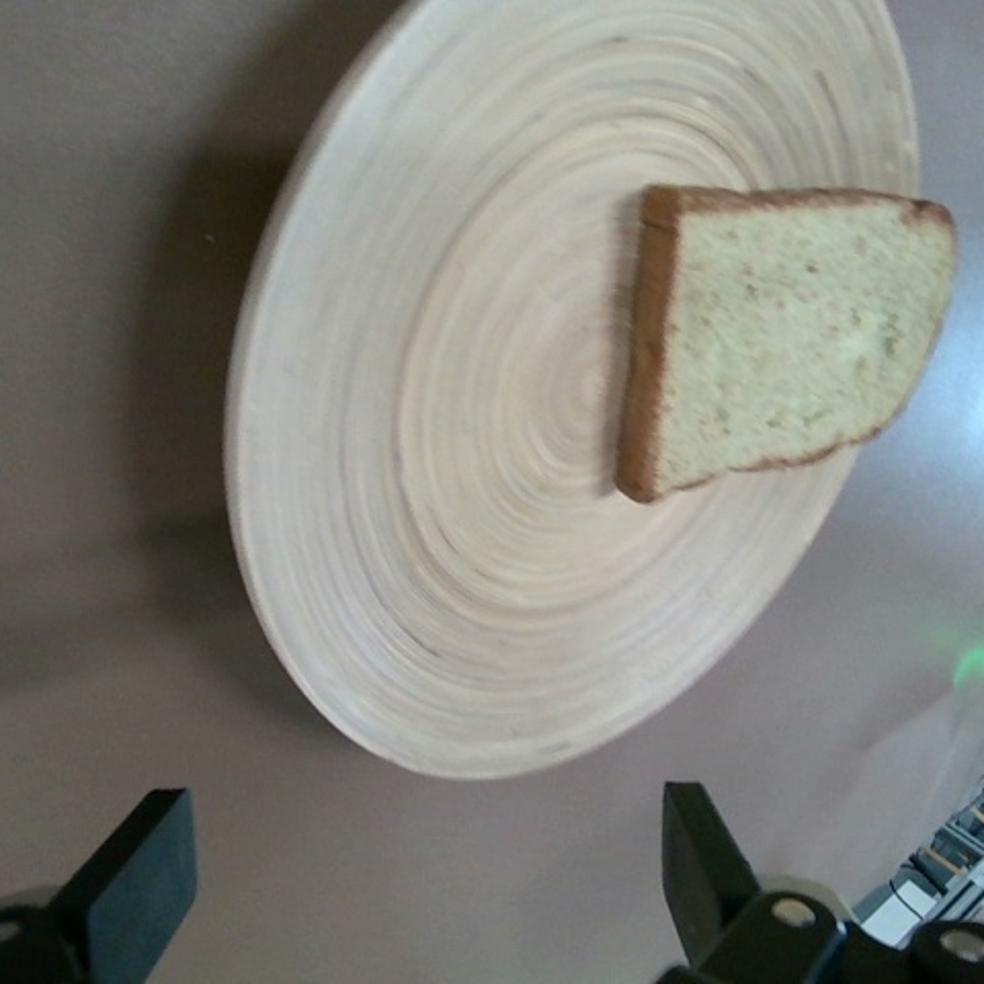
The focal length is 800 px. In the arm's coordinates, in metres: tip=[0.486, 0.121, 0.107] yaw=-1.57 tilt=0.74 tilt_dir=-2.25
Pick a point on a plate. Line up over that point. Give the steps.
Plate: at (464, 595)
Spot straight below the gripper: (283, 621)
Error right in the picture: about 0.074 m
Error up in the picture: about -0.038 m, after correcting for the viewing angle (in raw pixels, the point is above the landing spot)
Picture right, in the arm's axes = (cos(yaw), sin(yaw)) = (cos(-1.57), sin(-1.57)) = (0.001, -1.000)
Picture up, in the arm's axes = (-sin(yaw), cos(yaw)) = (1.000, 0.001)
Move = error right * picture right + error up * picture up = 0.074 * (0.001, -1.000) + (-0.038) * (1.000, 0.001) = (-0.038, -0.074) m
New position = tip + move = (0.486, 0.121) + (-0.038, -0.074) = (0.448, 0.047) m
Distance to move = sqrt((-0.038)^2 + (-0.074)^2) = 0.083 m
Lined up already (within 0.02 m)? 0.083 >= 0.02, so no
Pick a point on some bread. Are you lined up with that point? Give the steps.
Bread: at (788, 306)
Spot straight below the gripper: (283, 621)
Error right in the picture: about 0.208 m
Error up in the picture: about 0.049 m
Picture right, in the arm's axes = (cos(yaw), sin(yaw)) = (cos(-1.57), sin(-1.57)) = (0.001, -1.000)
Picture up, in the arm's axes = (-sin(yaw), cos(yaw)) = (1.000, 0.001)
Move = error right * picture right + error up * picture up = 0.208 * (0.001, -1.000) + 0.049 * (1.000, 0.001) = (0.049, -0.208) m
New position = tip + move = (0.486, 0.121) + (0.049, -0.208) = (0.535, -0.087) m
Distance to move = sqrt(0.049^2 + (-0.208)^2) = 0.214 m
Lined up (within 0.02 m)? 0.214 >= 0.02, so no
